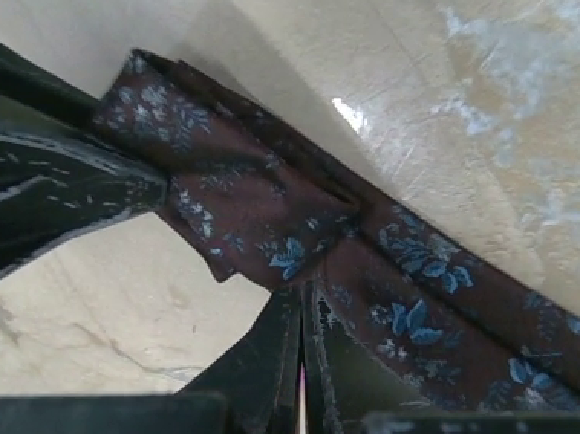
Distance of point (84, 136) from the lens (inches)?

5.5 inches.

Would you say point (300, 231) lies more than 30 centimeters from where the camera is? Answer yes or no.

No.

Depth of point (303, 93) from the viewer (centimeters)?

17.2 centimeters.

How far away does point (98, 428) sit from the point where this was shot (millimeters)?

33 millimeters.

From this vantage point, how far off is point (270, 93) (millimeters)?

177 millimeters.

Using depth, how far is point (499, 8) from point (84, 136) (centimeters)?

10.4 centimeters.

